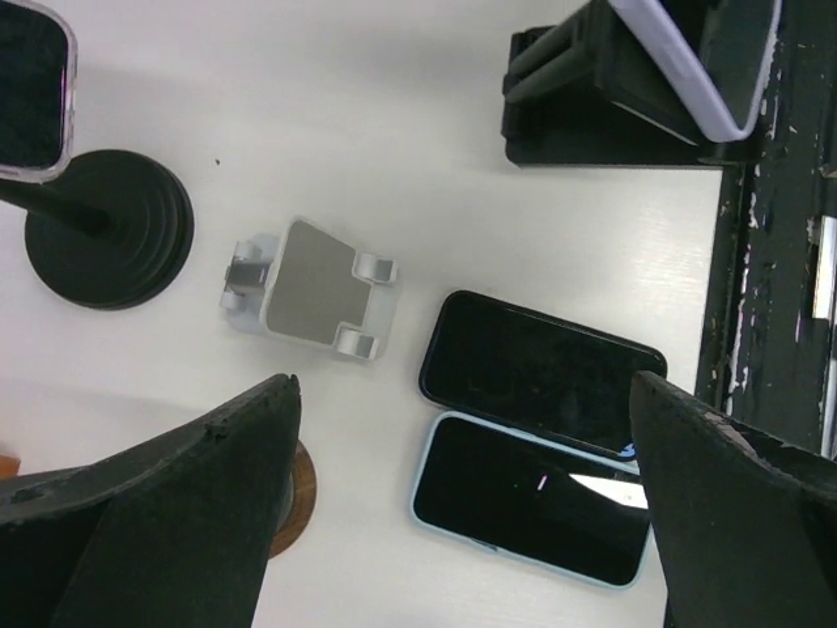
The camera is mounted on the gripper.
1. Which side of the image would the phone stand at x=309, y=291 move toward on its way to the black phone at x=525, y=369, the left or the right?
right
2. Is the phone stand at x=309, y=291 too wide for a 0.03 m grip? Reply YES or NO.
YES.
